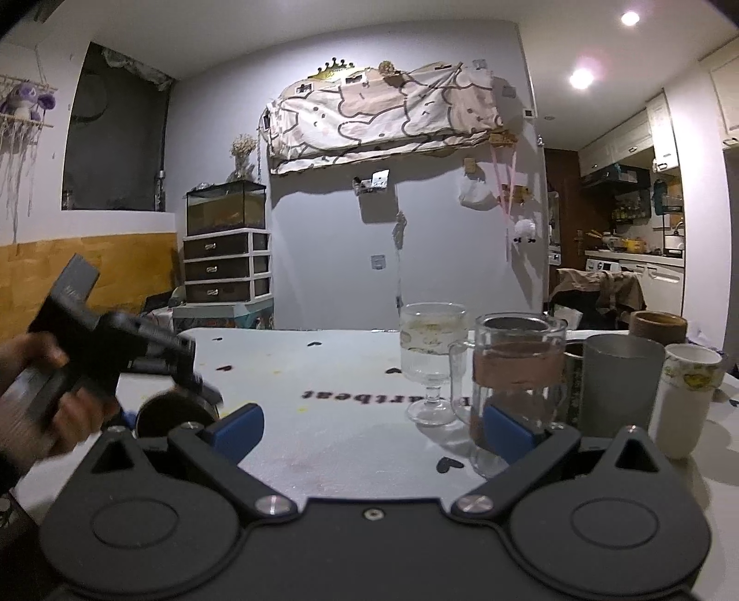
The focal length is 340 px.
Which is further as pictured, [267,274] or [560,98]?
[560,98]

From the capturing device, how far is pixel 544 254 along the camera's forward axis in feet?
3.994

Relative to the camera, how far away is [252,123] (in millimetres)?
1308

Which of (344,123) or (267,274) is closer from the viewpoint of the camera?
(344,123)

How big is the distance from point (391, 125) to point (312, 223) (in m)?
0.516

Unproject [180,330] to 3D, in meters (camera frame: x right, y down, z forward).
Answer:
(-0.803, 0.038, 1.238)

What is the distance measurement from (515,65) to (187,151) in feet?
5.194

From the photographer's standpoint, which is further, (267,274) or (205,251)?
(267,274)

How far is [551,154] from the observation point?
9.502 ft

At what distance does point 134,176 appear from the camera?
1.235 metres

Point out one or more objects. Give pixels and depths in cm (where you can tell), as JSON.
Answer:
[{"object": "white heart-dotted tabletop", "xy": [333, 444], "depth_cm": 32.6}, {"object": "stemmed clear glass", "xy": [431, 361]}, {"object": "clear glass mug", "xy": [517, 389]}, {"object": "grey metal tumbler", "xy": [618, 384], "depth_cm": 20.9}, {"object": "white floral cup", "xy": [683, 398]}]

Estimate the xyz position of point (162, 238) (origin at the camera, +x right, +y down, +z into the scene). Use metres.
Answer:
(-1.039, -0.397, 1.395)

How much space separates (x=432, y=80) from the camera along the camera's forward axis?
112.4 centimetres

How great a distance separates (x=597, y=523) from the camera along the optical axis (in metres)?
0.044

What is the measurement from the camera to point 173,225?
1466 millimetres

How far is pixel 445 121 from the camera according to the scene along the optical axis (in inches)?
45.07

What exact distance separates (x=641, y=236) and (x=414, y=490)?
3344mm

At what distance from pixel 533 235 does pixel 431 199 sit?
415mm
